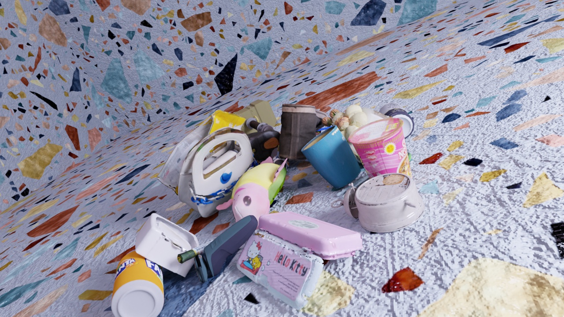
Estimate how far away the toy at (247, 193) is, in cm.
85.1
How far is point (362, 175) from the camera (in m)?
0.764
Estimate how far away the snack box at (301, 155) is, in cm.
105.1
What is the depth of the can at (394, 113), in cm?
92.9
